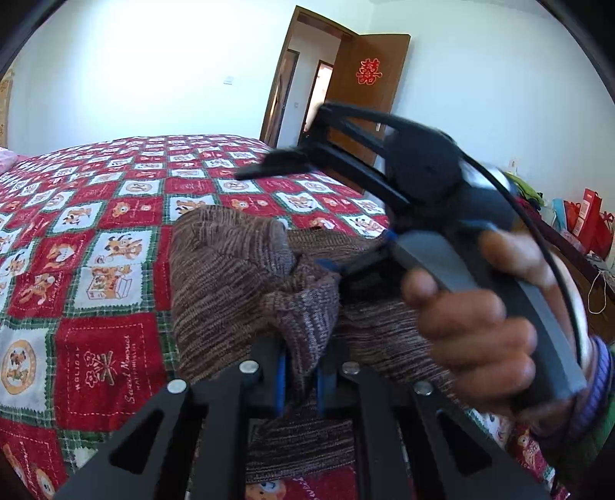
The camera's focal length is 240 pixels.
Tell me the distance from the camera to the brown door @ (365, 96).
Around 73.6 inches.
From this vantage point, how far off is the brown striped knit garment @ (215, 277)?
Around 4.8 inches.
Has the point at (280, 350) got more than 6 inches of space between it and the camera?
No.
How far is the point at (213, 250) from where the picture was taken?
Around 5.3 inches.
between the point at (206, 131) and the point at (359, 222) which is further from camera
The point at (206, 131).
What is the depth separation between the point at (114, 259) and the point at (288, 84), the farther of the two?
Around 118.4 inches.
